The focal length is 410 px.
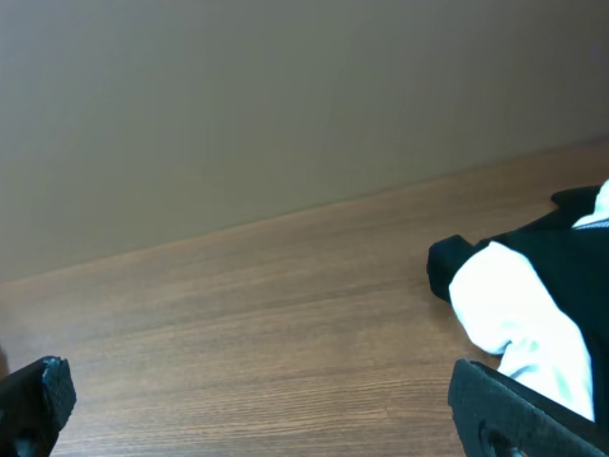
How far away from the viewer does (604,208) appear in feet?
1.34

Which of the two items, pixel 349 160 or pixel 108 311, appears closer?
pixel 108 311

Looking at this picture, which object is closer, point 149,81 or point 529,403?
point 529,403

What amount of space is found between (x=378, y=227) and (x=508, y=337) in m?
0.24

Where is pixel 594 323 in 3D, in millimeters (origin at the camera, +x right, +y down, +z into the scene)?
(199, 65, 305)

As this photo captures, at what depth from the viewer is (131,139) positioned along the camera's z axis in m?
0.58

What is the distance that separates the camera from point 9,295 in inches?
25.93

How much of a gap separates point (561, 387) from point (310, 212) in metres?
0.41

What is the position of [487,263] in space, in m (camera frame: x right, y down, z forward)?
(0.145, 0.028, 0.344)

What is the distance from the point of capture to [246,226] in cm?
64.0

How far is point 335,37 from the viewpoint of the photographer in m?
0.51

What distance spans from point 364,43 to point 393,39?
0.04 meters

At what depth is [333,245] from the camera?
0.52 m

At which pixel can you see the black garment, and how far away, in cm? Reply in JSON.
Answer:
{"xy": [552, 254], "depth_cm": 36.7}

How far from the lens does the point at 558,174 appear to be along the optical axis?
20.71 inches

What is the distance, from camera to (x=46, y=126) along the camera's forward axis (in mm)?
570

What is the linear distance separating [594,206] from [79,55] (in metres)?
0.62
